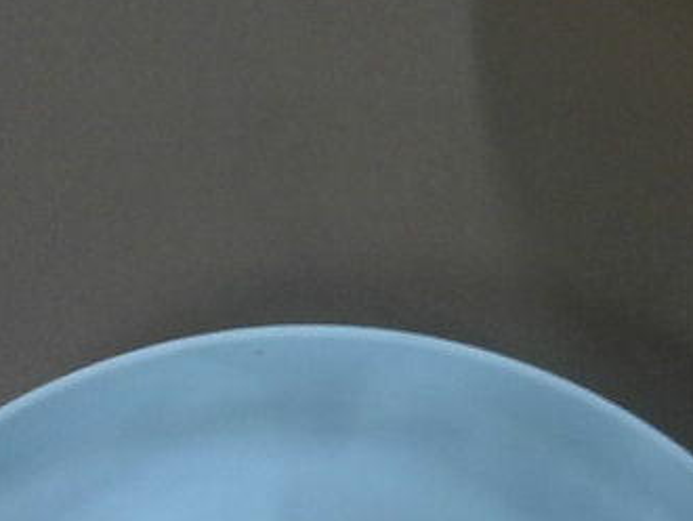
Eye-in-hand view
Can you tell how far the surface at (295, 72) is from the camera?

175 mm

What depth does the camera see the surface at (227, 106) at?

175 mm

How far off is the surface at (654, 492) from whoever took this picture?

150 mm

